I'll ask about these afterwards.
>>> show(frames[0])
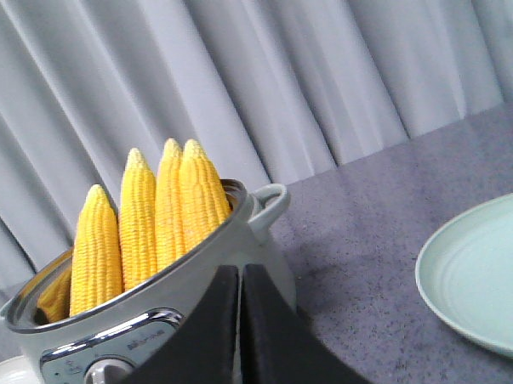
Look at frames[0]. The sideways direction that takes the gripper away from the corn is right.
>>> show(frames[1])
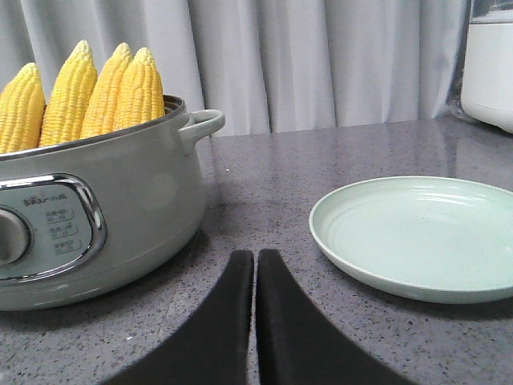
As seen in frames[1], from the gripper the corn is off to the left.
